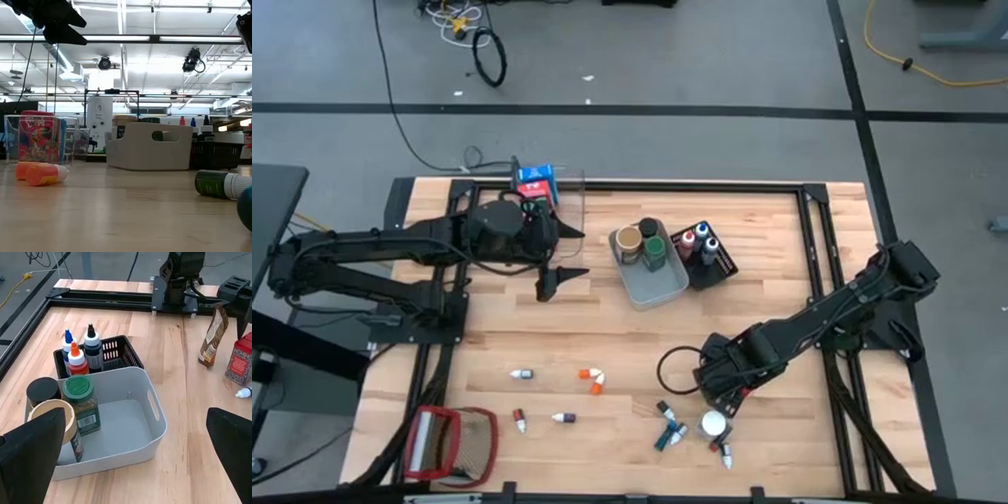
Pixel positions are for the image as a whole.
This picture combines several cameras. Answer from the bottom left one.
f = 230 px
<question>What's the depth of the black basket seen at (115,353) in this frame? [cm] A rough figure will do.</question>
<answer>around 50 cm</answer>
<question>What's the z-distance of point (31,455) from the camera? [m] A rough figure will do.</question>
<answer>around 0.07 m</answer>
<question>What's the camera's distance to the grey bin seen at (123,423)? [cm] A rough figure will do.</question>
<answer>around 40 cm</answer>
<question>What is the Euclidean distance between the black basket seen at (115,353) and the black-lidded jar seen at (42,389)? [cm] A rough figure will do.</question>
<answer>around 23 cm</answer>
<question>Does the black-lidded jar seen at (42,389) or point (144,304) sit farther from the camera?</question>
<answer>point (144,304)</answer>
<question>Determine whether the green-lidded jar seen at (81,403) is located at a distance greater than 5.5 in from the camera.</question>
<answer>yes</answer>
